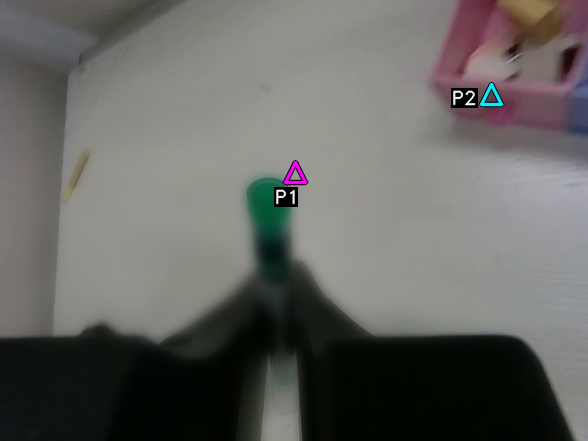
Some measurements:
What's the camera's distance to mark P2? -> 0.210 meters
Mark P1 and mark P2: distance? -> 0.194 meters
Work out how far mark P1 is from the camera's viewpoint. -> 0.364 meters
